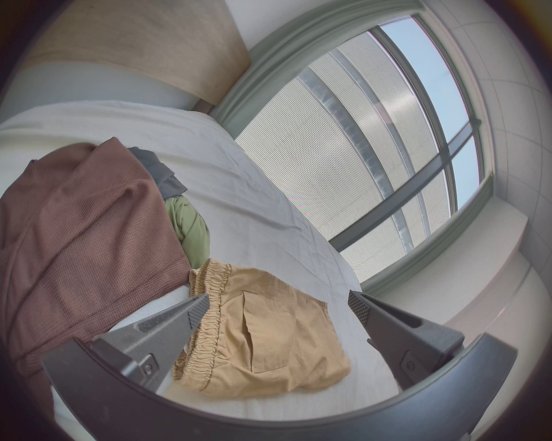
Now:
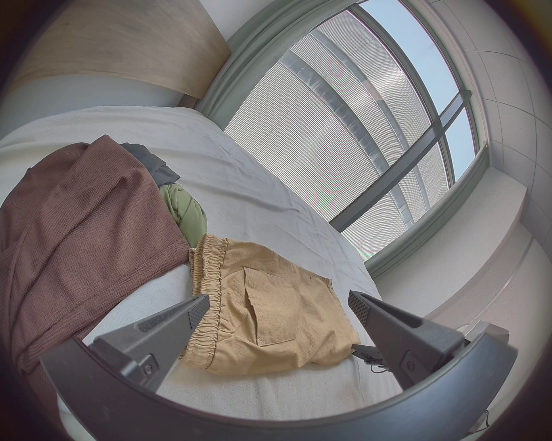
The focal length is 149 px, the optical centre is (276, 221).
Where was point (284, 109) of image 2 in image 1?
[296, 125]
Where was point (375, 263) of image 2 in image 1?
[371, 286]
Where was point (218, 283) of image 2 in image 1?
[218, 310]
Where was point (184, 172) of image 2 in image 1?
[191, 182]
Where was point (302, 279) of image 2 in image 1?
[299, 303]
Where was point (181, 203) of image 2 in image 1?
[186, 219]
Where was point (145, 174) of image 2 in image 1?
[151, 187]
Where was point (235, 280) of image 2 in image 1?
[234, 305]
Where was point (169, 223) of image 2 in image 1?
[172, 241]
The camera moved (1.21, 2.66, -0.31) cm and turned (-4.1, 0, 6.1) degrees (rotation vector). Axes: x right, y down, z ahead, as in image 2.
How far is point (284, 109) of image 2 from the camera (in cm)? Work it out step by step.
Match in image 1: (296, 125)
Lens distortion: too large to triangulate
Depth ≈ 93.2 cm
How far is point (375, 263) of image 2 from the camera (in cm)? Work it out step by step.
Match in image 1: (371, 286)
Lens distortion: too large to triangulate
Depth ≈ 156.5 cm
